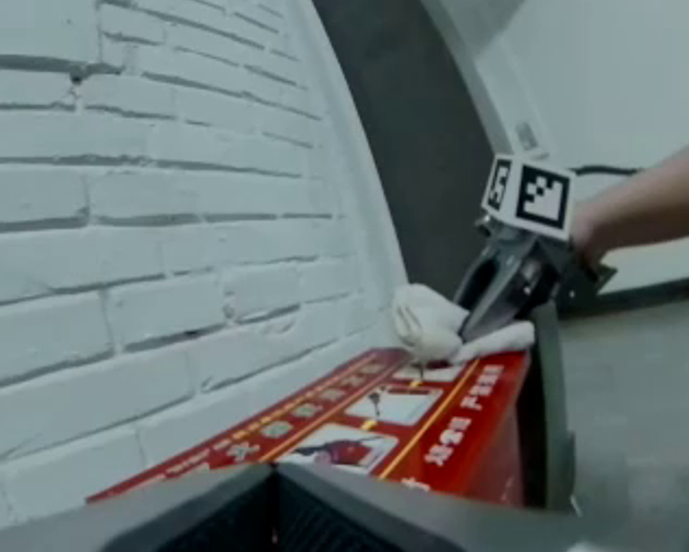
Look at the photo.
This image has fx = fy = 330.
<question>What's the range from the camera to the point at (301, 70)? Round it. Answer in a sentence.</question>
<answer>It's 58 cm away.</answer>
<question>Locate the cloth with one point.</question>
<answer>(432, 321)</answer>
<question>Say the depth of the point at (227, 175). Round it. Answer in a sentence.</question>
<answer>The camera is 39 cm from the point at (227, 175).</answer>
